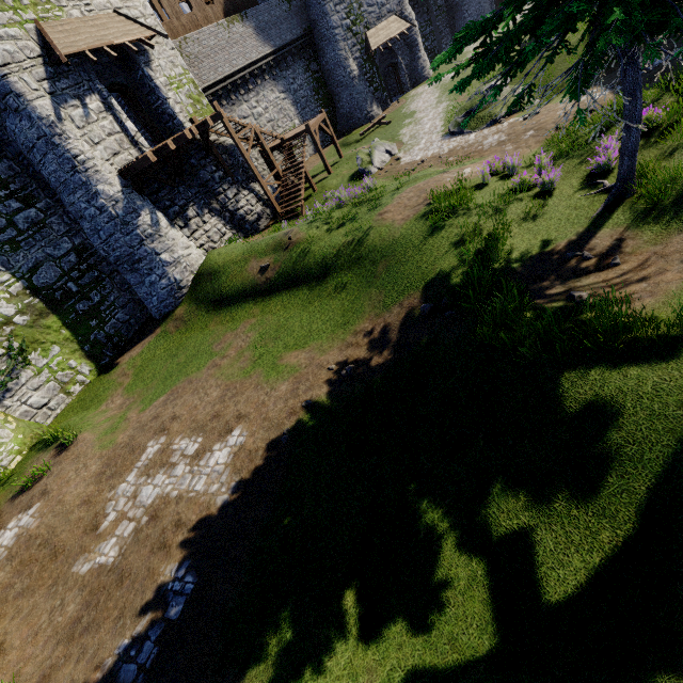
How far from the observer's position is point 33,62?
12367 millimetres

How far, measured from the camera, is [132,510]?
329 inches

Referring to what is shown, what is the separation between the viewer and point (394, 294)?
9.57 m

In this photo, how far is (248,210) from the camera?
20.4 metres

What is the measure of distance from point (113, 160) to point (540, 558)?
743 inches

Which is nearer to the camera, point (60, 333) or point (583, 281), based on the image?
point (583, 281)

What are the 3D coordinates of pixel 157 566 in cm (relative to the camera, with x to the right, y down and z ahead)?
(-365, 445, 677)

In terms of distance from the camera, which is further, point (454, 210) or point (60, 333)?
point (60, 333)

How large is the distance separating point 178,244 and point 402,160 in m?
12.9

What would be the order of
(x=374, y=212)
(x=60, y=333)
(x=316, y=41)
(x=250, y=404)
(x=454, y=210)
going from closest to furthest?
(x=250, y=404) → (x=454, y=210) → (x=374, y=212) → (x=60, y=333) → (x=316, y=41)

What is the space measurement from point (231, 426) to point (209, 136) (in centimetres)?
1797

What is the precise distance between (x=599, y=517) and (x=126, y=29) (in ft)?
76.0

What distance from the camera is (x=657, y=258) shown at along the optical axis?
6102 mm

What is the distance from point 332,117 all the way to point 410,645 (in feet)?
120

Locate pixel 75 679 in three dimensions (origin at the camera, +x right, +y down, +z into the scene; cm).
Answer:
(-444, 563, 569)

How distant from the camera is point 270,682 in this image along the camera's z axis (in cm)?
449

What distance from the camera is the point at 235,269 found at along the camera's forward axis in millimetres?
15375

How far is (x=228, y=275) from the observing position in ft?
50.5

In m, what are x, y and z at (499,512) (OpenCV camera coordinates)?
(2.28, 2.46, 4.91)

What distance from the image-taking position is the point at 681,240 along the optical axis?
604cm

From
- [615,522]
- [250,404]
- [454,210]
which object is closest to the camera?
[615,522]

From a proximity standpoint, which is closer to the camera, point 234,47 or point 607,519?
point 607,519

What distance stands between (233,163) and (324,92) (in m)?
16.3
